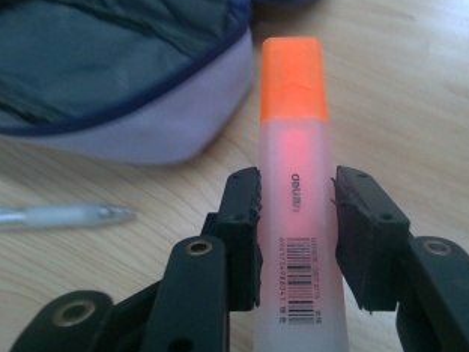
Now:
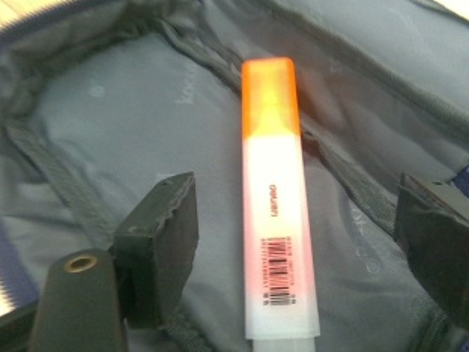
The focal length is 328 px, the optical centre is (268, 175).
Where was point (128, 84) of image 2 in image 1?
[17, 28]
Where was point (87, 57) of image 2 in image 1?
out of view
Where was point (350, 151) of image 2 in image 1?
[175, 24]
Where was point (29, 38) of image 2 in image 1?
out of view
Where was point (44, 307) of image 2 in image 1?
on the gripper
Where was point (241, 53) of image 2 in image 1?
out of view
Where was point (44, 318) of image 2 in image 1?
on the gripper
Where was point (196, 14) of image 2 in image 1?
out of view
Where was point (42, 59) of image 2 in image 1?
out of view
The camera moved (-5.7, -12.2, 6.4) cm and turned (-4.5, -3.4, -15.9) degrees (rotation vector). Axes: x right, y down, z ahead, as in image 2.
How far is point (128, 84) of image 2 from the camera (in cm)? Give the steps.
Same point in image 1: (17, 28)
Lens distortion: small
With the camera's turn undone = (17, 28) rotated by (4.5, 3.4, 15.9) degrees = (88, -59)
Shift in y = -59 - 84 = -143 px
Pixels from centre = -59 - 175 = -234 px
Depth = (focal length · move down - pixels from centre · move ahead) / shift = (328 · (-12.2) - (-234) · 6.4) / (-143) = (-4001.6 - (-1497.6)) / (-143) = -2504 / (-143) = 17.5 cm
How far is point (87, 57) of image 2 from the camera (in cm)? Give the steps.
Same point in image 1: out of view, so can't triangulate
Estimated depth ≈ 17.4 cm
